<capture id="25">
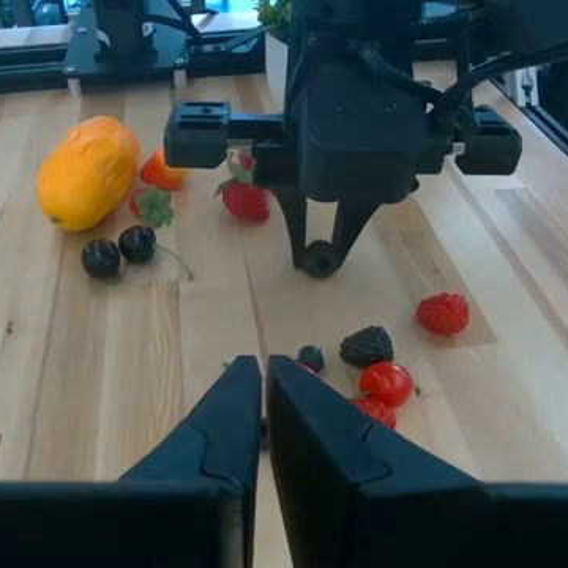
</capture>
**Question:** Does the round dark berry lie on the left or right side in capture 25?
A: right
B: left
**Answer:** B

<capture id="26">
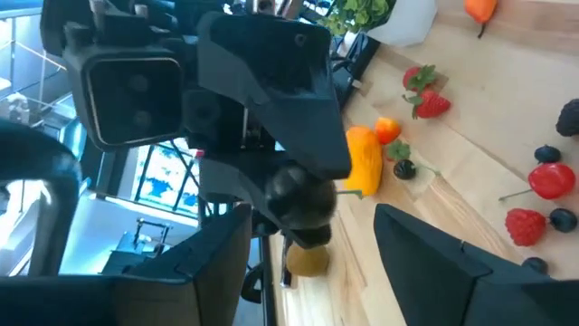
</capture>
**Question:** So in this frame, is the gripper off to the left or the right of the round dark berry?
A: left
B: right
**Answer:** A

